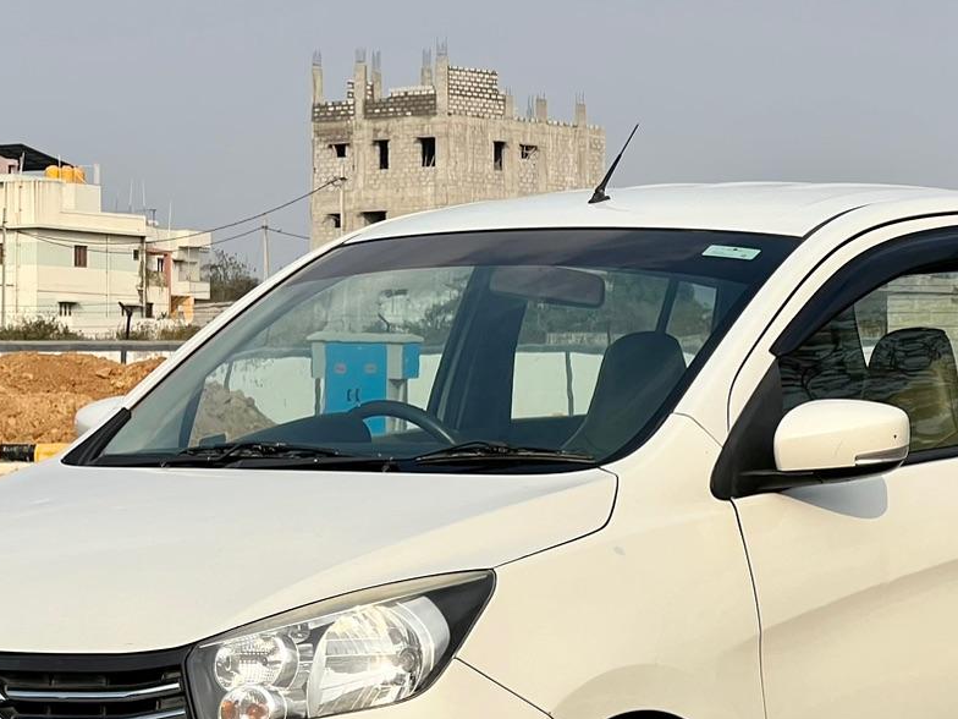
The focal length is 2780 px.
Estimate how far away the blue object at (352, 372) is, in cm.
609.4
